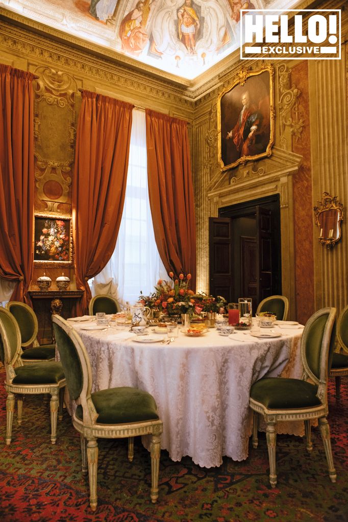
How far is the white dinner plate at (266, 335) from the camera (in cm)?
252.1
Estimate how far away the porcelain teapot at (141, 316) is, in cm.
286.9
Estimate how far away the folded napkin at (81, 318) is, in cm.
356.6
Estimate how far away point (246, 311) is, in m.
3.088
